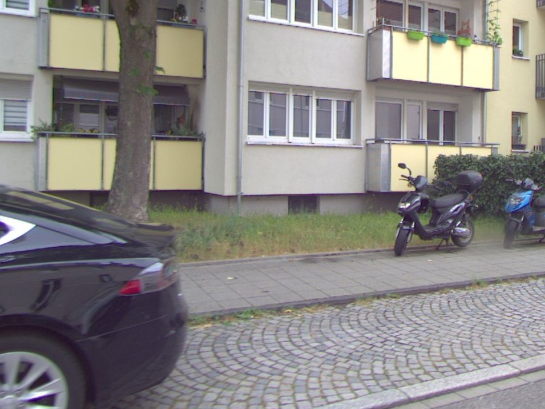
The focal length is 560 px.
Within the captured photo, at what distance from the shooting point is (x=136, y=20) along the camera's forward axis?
8368mm

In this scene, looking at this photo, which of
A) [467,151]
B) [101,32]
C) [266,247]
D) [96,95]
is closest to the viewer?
[266,247]

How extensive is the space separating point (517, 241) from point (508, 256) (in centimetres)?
120

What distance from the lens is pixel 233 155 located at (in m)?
13.0

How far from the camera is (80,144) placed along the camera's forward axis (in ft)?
44.6

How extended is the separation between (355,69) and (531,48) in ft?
21.8

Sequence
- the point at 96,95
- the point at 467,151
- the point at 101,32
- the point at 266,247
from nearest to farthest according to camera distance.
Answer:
the point at 266,247
the point at 467,151
the point at 101,32
the point at 96,95

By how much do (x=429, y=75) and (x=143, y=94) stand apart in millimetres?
8088

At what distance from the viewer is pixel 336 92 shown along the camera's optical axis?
14.3 meters

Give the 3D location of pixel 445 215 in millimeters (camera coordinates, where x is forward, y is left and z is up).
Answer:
(8653, -2737, -171)

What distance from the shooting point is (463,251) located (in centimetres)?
820

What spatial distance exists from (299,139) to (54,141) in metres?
5.57

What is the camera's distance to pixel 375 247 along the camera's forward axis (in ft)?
27.8

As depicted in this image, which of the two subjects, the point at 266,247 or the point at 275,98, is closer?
the point at 266,247

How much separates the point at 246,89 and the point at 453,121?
6.60 m

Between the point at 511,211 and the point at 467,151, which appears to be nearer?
the point at 511,211

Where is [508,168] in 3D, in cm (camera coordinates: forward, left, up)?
(1108, -487, 70)

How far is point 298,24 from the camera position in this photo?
13.4 m

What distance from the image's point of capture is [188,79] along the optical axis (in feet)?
49.6

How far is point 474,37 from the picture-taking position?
14.6m

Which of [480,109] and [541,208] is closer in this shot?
[541,208]

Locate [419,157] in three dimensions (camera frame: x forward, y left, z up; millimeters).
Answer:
(14188, -3825, 1154)

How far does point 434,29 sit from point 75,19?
8.66 m
